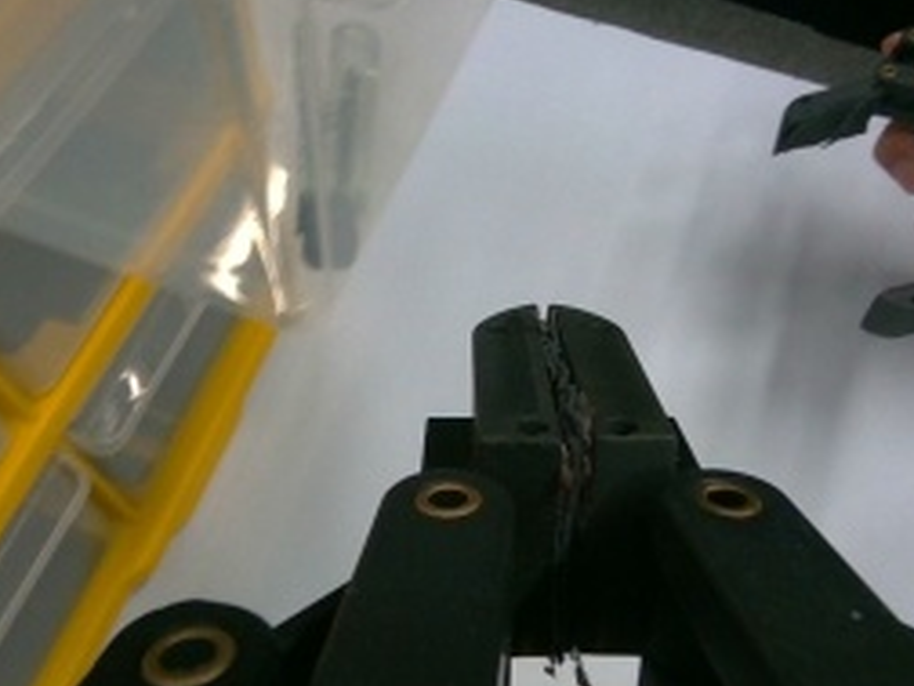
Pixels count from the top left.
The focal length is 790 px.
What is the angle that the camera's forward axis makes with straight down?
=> 29 deg.
